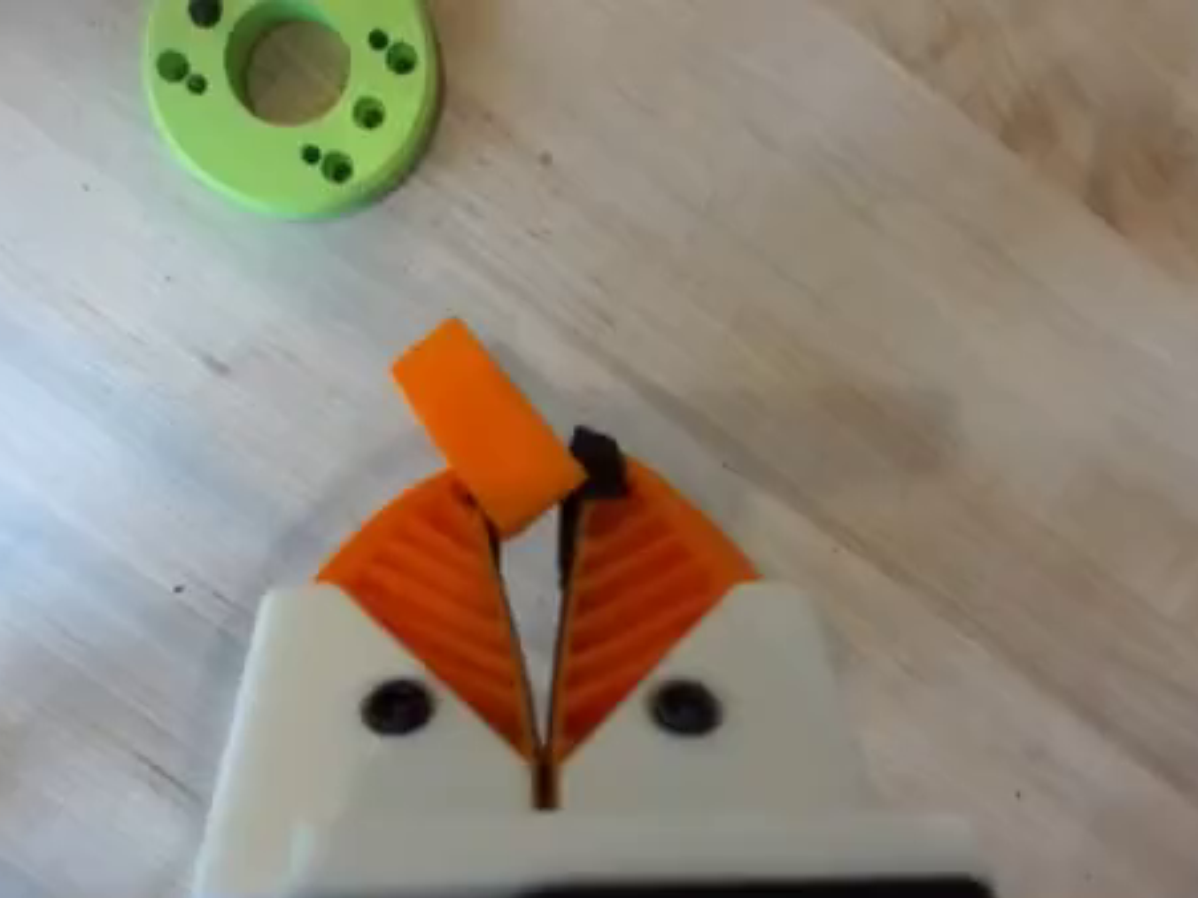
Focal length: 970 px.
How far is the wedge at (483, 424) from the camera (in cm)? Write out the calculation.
Physical size: about 2.0 cm
Endpoints: (444, 457), (522, 393)
Apparent size = sqrt((522 - 444)^2 + (457 - 393)^2) = 101 px
Depth = focal length * physical size / apparent size = 970 * 2.0 / 101 = 19.2 cm
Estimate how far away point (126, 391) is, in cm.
33.3
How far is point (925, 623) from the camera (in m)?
0.348
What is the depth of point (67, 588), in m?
0.333
